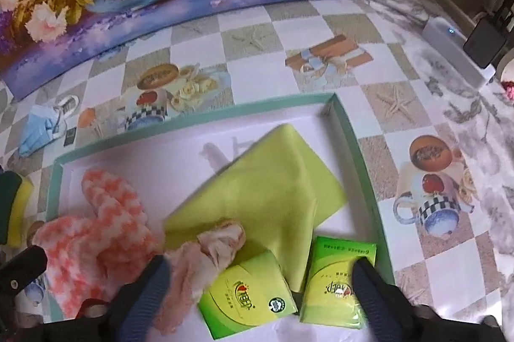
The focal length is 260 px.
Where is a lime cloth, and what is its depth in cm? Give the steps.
Pixel: (279, 188)
Edges: (219, 174), (305, 276)
Size in the image = √((305 − 219)² + (276 − 174)²) = 133 px
True size ≈ 10.3 cm
Distance = focal length × true size ÷ size in the image = 260 × 10.3 ÷ 133 = 20.1 cm
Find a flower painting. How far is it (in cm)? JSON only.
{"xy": [84, 2], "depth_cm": 23.2}
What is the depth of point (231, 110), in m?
0.215
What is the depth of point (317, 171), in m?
0.212
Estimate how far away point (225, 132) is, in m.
0.234
